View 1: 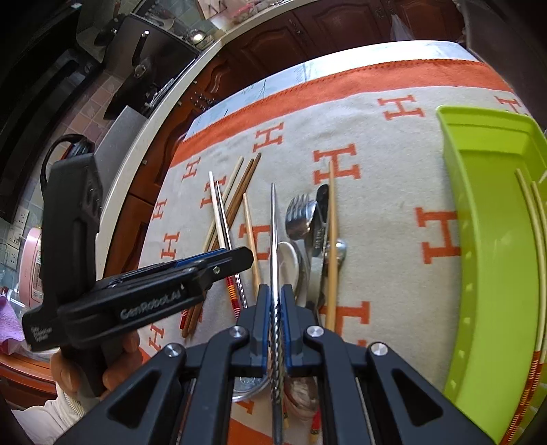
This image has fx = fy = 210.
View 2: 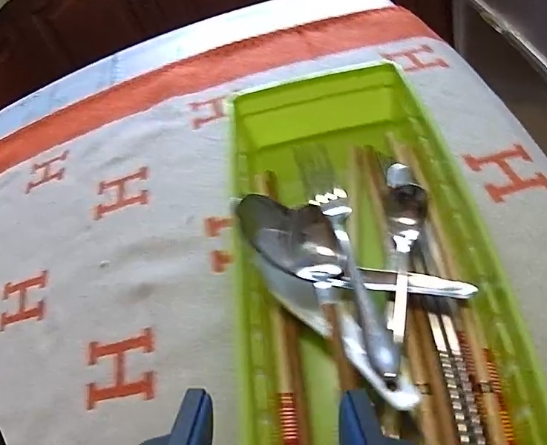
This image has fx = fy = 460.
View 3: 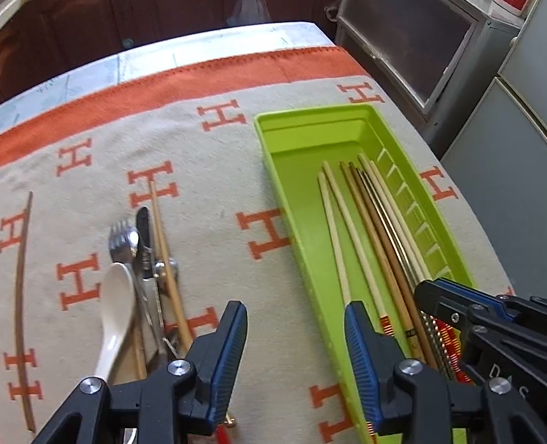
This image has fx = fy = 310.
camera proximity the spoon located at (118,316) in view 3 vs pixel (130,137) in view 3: The spoon located at (118,316) in view 3
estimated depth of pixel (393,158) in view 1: 15.7 centimeters
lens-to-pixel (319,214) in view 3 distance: 26.1 centimeters
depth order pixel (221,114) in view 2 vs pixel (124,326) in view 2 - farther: Pixel (221,114) in view 2
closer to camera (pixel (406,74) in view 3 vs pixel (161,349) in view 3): Pixel (161,349) in view 3
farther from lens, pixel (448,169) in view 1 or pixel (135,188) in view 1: Pixel (135,188) in view 1
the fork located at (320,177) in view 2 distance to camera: 28.7 centimeters
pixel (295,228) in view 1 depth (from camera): 17.0 centimeters
